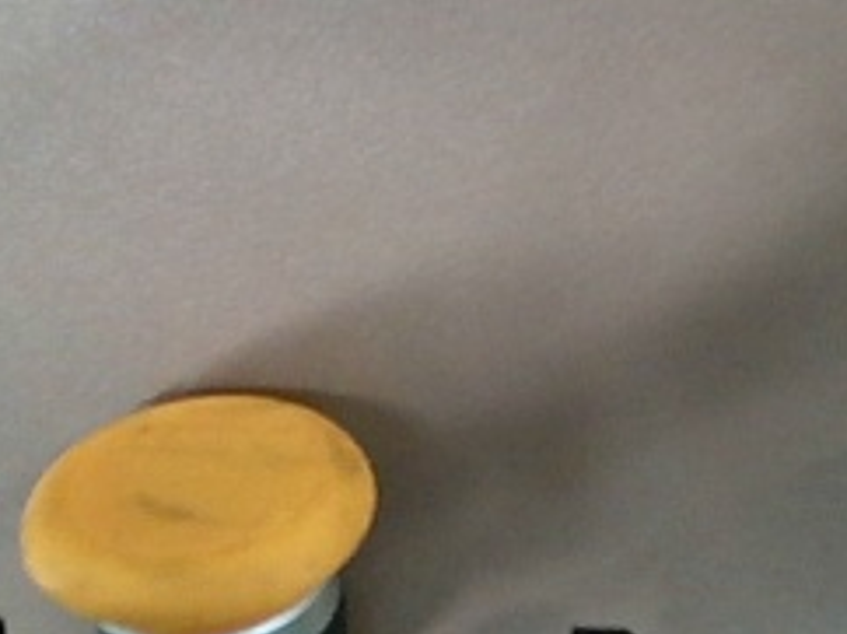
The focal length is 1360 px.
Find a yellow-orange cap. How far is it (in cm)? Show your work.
Position in the image: (194, 516)
Endpoints: (22, 520), (372, 520)
Apparent size = 372 - 22 = 350 px
Actual size ~ 3.8 cm
Distance = focal length * actual size / apparent size = 1360 * 3.8 / 350 = 14.8 cm
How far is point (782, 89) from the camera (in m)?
0.141
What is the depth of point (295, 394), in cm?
16.4
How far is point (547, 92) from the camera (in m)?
0.145
